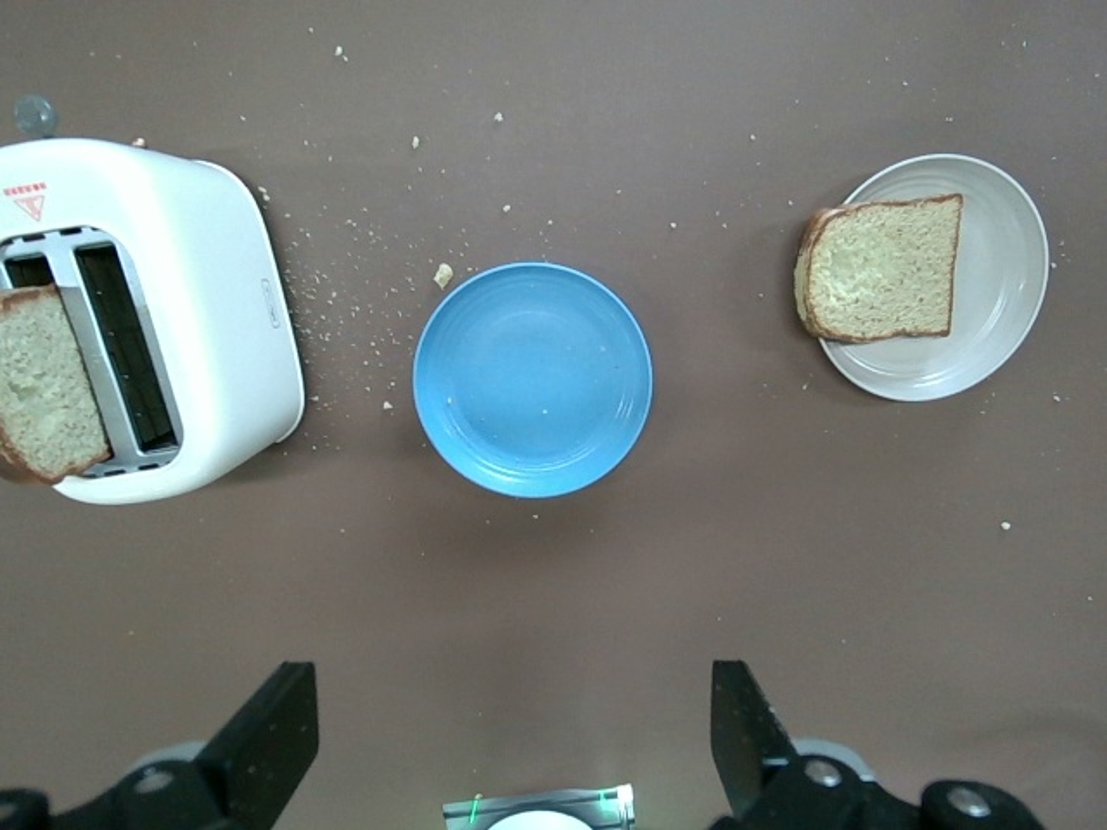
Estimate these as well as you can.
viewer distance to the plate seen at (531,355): 22.4 inches
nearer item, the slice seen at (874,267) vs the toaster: The toaster
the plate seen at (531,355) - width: 7.8 inches
